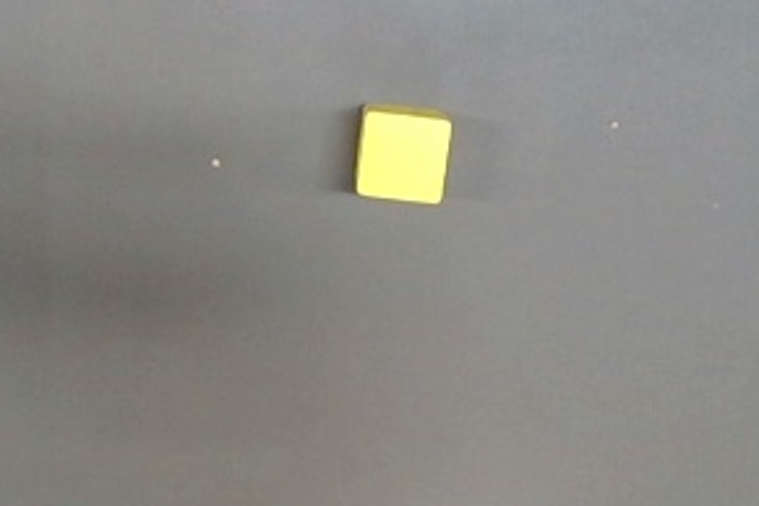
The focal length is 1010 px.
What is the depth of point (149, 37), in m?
0.618
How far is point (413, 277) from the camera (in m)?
0.642
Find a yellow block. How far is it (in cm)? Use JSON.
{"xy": [402, 142], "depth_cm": 58.6}
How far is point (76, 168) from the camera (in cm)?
63.9
